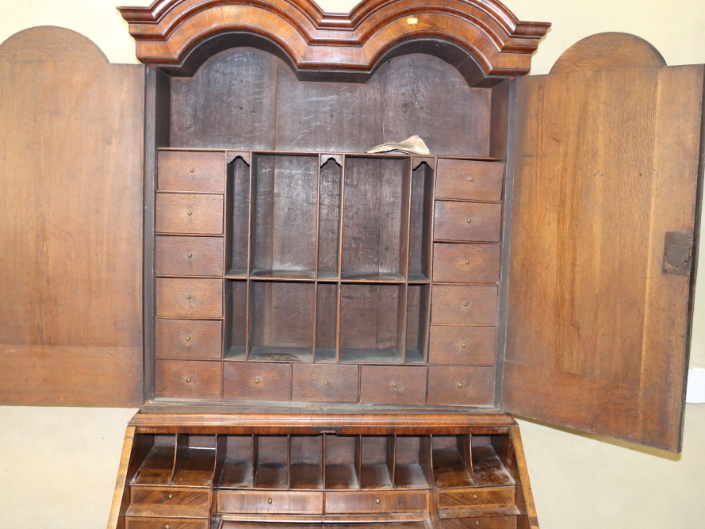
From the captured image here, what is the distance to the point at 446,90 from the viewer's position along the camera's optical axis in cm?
215

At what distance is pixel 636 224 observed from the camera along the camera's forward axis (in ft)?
5.46

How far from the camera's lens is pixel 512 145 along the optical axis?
1.94 m

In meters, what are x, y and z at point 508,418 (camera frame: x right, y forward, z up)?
(0.58, 1.95, -0.57)

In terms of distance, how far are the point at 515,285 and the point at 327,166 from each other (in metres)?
0.90

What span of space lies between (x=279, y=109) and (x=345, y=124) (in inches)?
10.9

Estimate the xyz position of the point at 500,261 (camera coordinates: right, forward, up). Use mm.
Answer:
(556, 1978, 12)

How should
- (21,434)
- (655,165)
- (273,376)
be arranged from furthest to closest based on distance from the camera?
(21,434) > (273,376) > (655,165)

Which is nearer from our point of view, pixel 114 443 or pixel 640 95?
pixel 640 95

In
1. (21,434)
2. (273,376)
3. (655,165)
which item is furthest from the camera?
(21,434)

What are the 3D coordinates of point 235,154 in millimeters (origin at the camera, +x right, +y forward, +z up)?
(-427, 1879, 401)

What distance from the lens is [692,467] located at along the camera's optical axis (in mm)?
2436

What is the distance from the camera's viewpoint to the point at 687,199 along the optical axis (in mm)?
1575

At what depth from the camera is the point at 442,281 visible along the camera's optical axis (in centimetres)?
196

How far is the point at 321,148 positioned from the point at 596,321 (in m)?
1.22

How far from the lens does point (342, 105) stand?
7.04 feet

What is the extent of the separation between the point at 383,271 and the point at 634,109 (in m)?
1.08

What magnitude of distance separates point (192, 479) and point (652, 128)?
195 cm

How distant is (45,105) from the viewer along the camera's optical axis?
5.80 ft

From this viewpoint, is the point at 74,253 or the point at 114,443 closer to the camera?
the point at 74,253

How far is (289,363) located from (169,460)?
62 cm

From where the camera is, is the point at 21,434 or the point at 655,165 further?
the point at 21,434

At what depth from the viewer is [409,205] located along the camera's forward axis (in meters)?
1.98
